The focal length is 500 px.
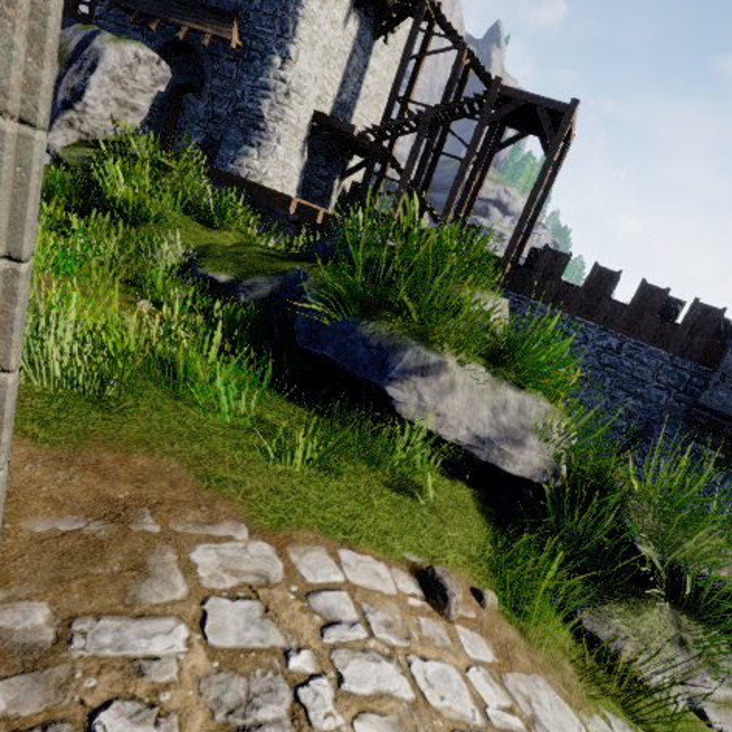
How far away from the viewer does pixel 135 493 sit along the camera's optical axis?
2415 millimetres

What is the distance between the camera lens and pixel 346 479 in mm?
3426

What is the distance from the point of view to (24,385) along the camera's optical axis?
2.93 metres

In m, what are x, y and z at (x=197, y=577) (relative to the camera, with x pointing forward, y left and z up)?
(2.04, 0.72, -0.91)

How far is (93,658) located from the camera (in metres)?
1.55

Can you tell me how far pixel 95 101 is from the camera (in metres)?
10.2

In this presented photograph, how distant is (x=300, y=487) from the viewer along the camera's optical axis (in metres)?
3.03

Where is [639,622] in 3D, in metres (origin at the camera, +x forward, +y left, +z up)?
(3.56, -2.08, -1.96)

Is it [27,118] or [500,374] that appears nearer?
[27,118]

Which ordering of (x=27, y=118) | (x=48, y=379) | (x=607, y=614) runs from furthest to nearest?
(x=607, y=614) > (x=48, y=379) > (x=27, y=118)

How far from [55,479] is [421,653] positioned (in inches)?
74.8

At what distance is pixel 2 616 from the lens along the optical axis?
1.62 metres

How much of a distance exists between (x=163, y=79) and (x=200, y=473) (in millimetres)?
11182

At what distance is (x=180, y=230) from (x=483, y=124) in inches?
605

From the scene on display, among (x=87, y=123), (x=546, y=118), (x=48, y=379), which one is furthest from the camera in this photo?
(x=546, y=118)

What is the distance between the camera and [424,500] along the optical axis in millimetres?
3721

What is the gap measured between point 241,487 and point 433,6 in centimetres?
2502

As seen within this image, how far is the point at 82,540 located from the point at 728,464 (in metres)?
23.5

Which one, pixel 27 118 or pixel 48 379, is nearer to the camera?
pixel 27 118

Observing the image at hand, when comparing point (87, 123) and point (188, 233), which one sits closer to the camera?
point (188, 233)

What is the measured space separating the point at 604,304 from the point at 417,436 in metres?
18.5

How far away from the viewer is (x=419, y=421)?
4.13m

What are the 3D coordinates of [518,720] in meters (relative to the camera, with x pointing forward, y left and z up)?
(2.20, -0.73, -1.70)
